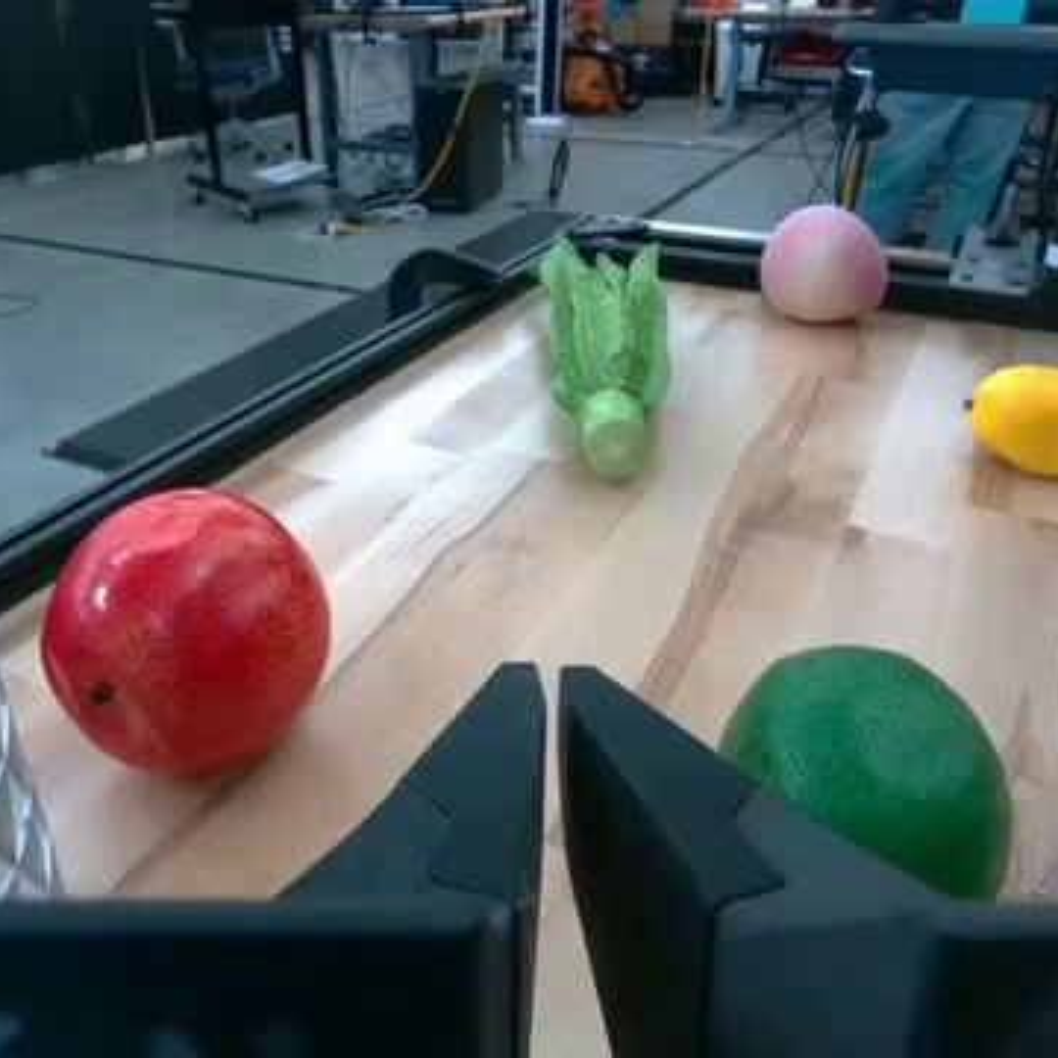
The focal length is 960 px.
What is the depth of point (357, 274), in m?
3.818
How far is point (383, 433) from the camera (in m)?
0.498
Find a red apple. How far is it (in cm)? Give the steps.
Pixel: (192, 612)
Edge pixels: (88, 733), (287, 533)
Size in the image = √((287 - 88)² + (733 - 533)²) = 282 px
Real size ≈ 7.9 cm
Distance = focal length × real size / size in the image = 960 × 7.9 / 282 = 26.9 cm
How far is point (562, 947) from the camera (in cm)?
22.8
